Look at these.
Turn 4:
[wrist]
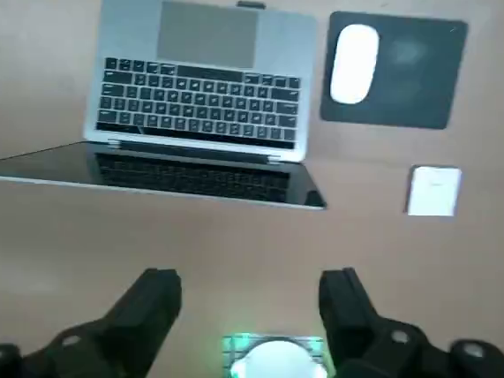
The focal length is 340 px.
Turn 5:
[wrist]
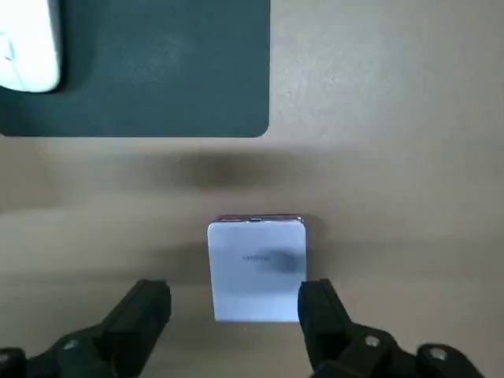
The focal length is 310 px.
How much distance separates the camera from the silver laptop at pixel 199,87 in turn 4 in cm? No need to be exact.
47
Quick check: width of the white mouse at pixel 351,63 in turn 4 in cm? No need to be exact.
6
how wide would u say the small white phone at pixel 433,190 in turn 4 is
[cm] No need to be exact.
8
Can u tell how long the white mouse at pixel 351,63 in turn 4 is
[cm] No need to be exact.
11
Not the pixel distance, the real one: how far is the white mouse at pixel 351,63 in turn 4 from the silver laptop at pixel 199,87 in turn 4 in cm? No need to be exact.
22
